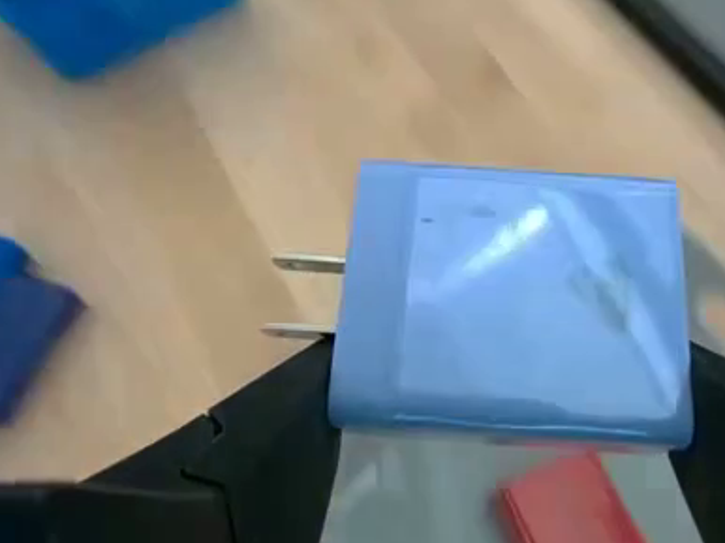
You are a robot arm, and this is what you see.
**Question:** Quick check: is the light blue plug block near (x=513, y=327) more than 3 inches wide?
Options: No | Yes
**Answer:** No

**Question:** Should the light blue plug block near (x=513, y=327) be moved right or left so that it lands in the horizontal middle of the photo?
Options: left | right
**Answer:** left

